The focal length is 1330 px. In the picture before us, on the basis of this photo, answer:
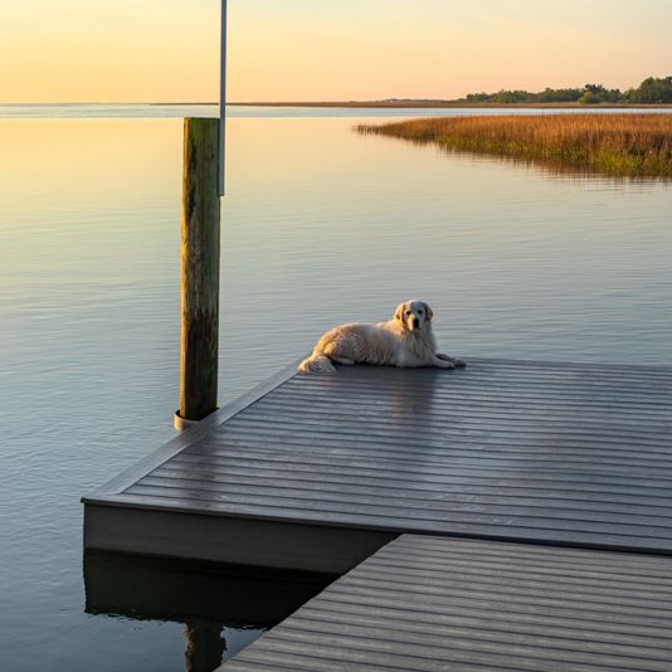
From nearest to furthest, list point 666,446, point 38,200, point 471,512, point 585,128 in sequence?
point 471,512, point 666,446, point 38,200, point 585,128

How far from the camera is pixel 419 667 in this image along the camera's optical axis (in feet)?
16.5

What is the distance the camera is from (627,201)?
30.3m

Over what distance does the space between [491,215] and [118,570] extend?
20.9 m

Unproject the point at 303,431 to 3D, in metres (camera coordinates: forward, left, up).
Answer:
(9.04, 0.22, -0.65)

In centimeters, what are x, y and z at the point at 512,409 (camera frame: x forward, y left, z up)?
(970, -129, -54)

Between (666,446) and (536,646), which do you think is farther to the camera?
(666,446)

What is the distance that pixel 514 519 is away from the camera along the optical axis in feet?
23.7

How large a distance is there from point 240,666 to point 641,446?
14.2 feet

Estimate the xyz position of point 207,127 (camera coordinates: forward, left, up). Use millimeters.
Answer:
(9592, 932, 1505)

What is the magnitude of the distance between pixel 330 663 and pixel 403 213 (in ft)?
80.2

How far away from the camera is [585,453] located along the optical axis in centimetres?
849

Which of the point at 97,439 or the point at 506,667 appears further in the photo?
the point at 97,439

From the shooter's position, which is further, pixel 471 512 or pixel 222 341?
pixel 222 341

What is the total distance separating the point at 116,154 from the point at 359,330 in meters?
42.5

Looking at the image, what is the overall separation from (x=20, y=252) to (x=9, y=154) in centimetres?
3164

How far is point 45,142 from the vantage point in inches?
2495

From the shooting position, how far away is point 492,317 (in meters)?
16.5

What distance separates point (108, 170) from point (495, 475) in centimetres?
3604

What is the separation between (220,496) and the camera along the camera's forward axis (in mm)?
7596

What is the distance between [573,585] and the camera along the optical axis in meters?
6.10

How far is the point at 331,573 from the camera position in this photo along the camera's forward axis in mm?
7200

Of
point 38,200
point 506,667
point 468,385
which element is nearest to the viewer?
point 506,667
